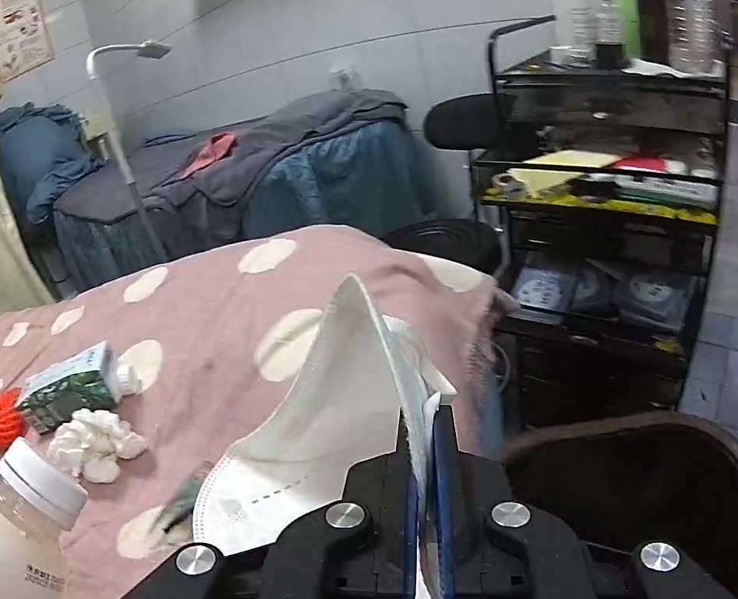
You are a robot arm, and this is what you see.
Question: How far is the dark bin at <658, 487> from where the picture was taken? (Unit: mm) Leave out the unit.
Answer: 309

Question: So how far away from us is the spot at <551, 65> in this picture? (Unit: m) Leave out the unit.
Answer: 0.632

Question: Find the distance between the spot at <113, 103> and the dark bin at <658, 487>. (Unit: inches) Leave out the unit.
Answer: 126.4

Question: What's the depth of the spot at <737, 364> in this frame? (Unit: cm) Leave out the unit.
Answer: 102.9

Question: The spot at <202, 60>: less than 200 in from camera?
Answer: yep

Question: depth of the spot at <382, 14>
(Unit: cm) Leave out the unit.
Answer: 118.8

